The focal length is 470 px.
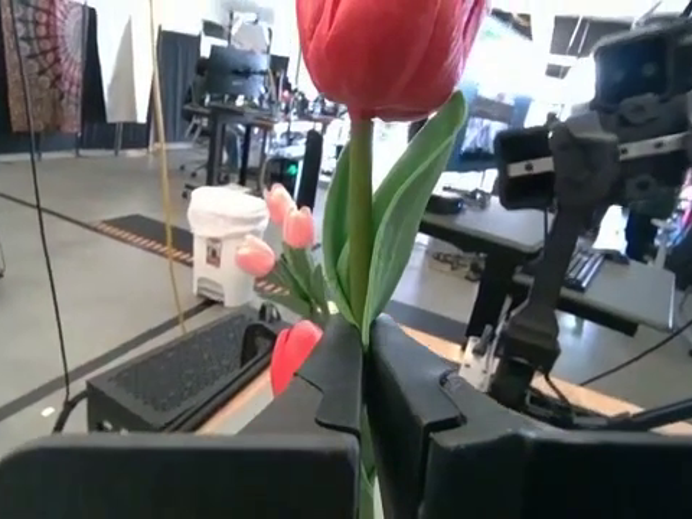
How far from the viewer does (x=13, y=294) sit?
241.3 cm

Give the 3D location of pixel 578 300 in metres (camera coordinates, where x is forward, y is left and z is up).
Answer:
(1.200, -0.579, -0.103)

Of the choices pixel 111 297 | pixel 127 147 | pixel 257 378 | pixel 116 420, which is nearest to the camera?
pixel 257 378

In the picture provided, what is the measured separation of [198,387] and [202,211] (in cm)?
175.8

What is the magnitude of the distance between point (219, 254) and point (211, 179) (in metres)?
2.156

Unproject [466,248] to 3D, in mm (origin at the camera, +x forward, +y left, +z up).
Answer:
(1307, -328, 30)

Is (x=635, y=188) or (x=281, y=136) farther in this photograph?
(x=281, y=136)

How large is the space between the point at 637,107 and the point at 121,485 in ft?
1.283

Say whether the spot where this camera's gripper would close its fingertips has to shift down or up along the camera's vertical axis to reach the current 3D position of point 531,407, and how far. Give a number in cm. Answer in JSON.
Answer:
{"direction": "down", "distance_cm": 21.8}

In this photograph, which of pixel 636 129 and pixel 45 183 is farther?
pixel 45 183

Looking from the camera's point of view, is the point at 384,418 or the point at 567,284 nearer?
the point at 384,418

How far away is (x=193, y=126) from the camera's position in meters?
5.051

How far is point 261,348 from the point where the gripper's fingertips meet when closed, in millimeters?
711

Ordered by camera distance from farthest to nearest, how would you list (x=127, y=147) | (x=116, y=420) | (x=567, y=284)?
(x=127, y=147), (x=567, y=284), (x=116, y=420)

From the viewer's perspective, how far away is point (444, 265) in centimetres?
426.9

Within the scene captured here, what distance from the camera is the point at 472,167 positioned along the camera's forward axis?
4.874 ft

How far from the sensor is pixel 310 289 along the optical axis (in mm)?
540

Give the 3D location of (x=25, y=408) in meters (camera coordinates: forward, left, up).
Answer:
(1.674, 1.215, -0.565)

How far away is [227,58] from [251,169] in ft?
3.864

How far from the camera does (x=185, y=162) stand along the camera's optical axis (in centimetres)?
538.6

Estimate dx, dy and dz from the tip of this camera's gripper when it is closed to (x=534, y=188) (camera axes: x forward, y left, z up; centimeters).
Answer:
(26.3, -14.3, 7.6)

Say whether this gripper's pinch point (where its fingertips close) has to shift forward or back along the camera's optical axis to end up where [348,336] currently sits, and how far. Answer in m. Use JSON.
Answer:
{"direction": "back", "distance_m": 0.019}

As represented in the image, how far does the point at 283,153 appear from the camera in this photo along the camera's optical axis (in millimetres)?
4884

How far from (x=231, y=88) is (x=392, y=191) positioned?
4.668 meters

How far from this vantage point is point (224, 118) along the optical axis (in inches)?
171.05

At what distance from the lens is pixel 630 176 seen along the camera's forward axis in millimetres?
338

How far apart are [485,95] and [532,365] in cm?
91.4
